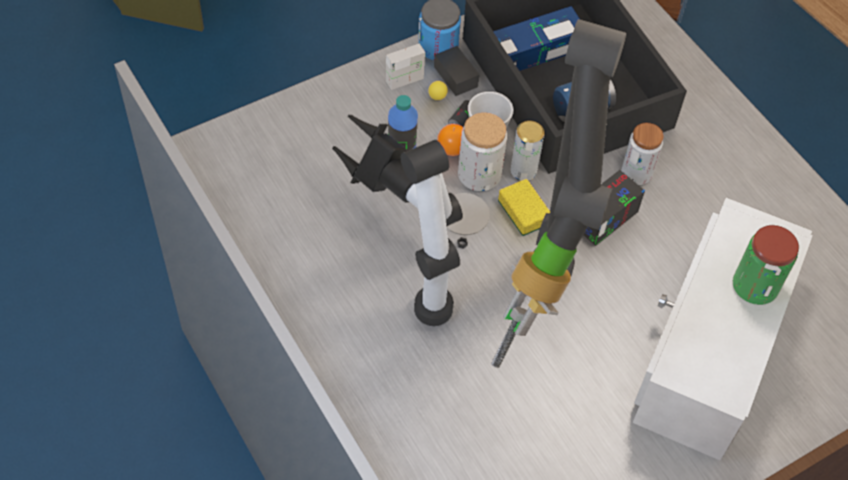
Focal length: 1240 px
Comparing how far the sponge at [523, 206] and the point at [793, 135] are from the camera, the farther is the point at [793, 135].
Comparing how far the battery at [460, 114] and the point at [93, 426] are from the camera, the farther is the point at [93, 426].
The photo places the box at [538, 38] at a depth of 8.5 ft.
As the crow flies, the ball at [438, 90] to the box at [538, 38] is 0.8 ft.
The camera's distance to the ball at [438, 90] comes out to 8.4 ft.
